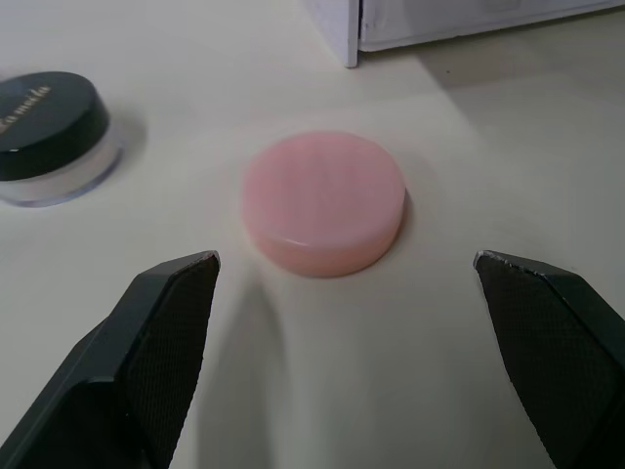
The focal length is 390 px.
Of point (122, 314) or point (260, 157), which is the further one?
point (260, 157)

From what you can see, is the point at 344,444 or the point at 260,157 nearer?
the point at 344,444

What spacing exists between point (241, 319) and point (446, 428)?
0.204 feet

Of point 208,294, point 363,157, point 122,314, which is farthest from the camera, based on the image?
point 363,157

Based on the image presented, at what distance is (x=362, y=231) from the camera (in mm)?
117

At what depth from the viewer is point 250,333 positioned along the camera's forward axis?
0.368ft

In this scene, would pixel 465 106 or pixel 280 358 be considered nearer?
pixel 280 358

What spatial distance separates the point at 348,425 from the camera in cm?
9.6

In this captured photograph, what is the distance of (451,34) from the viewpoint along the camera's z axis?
194 millimetres

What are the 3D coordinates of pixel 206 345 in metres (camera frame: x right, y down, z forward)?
(-0.030, 0.033, 0.110)

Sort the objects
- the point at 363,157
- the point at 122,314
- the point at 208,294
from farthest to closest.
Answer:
1. the point at 363,157
2. the point at 208,294
3. the point at 122,314

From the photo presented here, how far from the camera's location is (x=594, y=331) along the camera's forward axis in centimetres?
6.1

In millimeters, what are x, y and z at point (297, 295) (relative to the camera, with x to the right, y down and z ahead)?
(-5, 20, 119)

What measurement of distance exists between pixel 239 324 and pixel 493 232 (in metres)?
0.088

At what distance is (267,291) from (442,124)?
0.106 meters

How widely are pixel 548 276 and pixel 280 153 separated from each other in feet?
0.297

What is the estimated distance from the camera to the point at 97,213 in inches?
5.72

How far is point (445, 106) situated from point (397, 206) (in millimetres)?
80

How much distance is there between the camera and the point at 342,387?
10.2cm

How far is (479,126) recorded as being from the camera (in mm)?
163

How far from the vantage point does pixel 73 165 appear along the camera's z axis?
14.0cm

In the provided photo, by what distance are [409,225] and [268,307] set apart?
55 mm

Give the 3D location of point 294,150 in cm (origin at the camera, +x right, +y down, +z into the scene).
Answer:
(-0.6, -2.8, 13.5)
